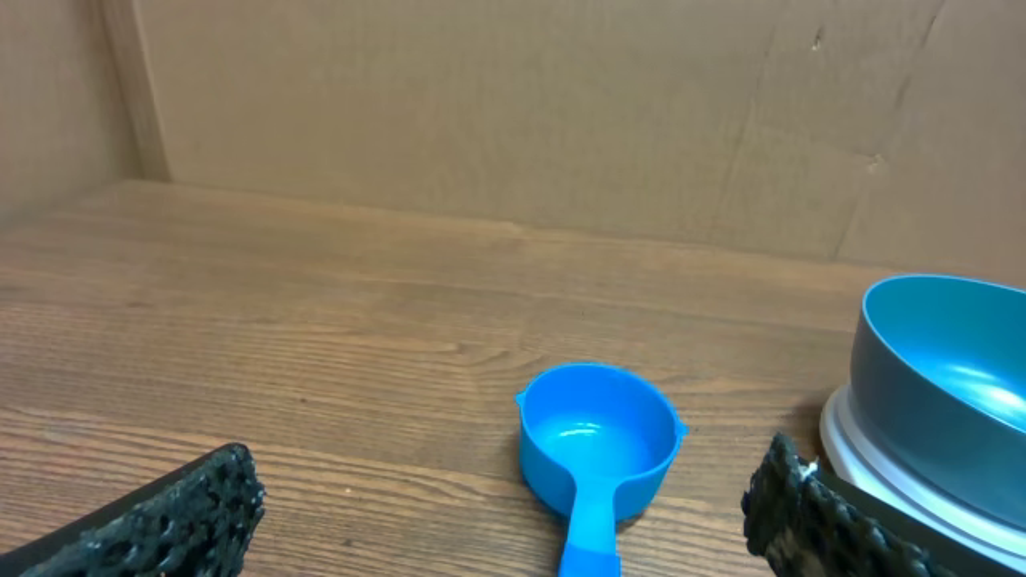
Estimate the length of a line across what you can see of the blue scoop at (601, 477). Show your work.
True size ≈ 7.1 cm
Edge pixels: (522, 439), (650, 501)
Size in pixels = √((650 - 522)² + (501 - 439)²) = 142 px
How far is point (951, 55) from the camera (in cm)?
49.5
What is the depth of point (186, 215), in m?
0.565
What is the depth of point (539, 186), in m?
0.598
